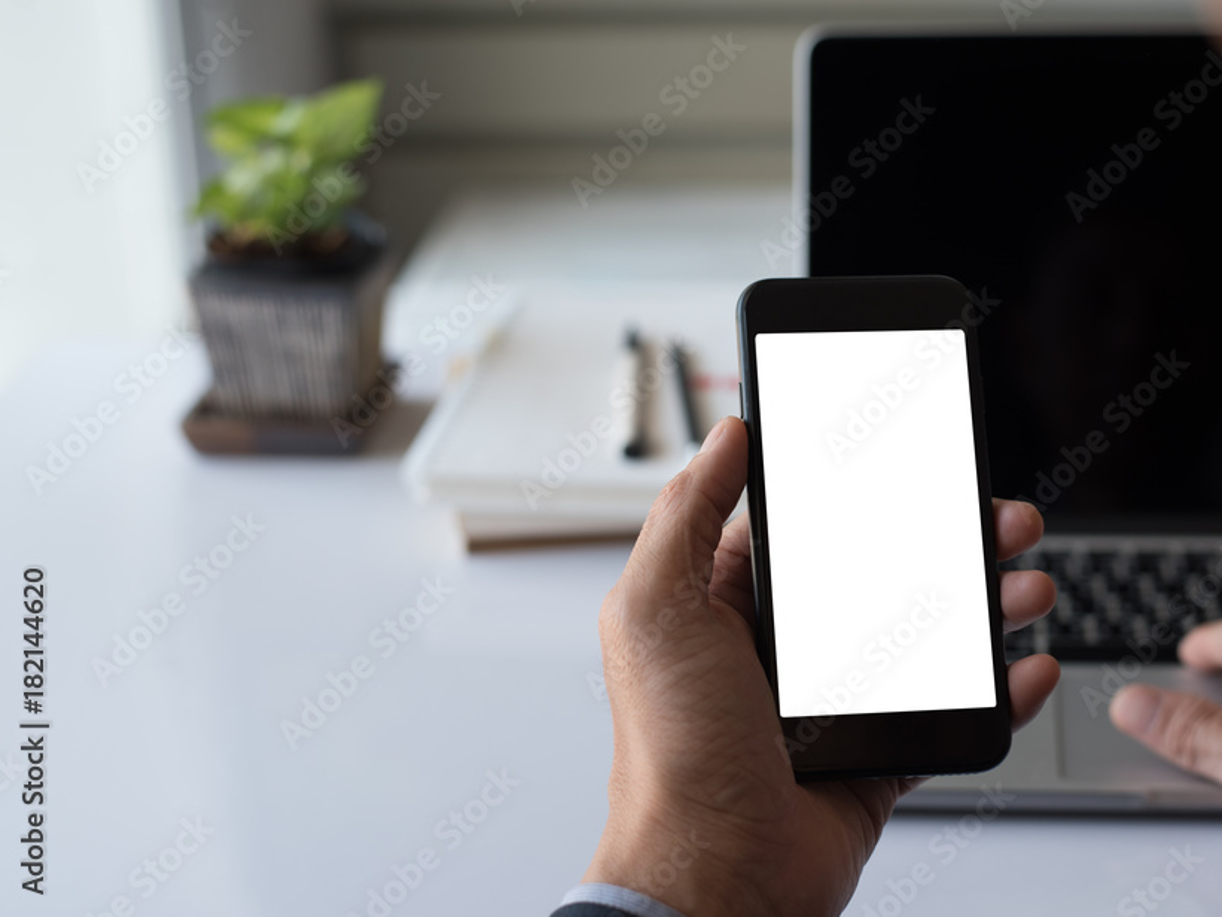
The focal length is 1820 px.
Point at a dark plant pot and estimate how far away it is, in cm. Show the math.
Position in the image: (295, 329)
Opposite edges: (209, 395), (392, 265)
Size in the image = √((392 - 209)² + (395 - 265)²) = 224 px
True size ≈ 9.8 cm
Distance from the camera = focal length × true size / size in the image = 1820 × 9.8 / 224 = 79.6 cm
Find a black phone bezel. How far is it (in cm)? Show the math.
Position in the image: (908, 727)
Opposite edges: (846, 280), (899, 771)
Size in the image = √((899 - 846)² + (771 - 280)²) = 494 px
True size ≈ 15.9 cm
Distance from the camera = focal length × true size / size in the image = 1820 × 15.9 / 494 = 58.6 cm
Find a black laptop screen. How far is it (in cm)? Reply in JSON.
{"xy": [1111, 273], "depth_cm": 71.0}
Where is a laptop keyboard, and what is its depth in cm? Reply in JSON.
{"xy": [1207, 590], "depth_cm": 70.2}
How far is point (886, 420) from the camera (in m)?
0.603
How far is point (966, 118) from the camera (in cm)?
69.4
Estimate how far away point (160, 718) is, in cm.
65.7
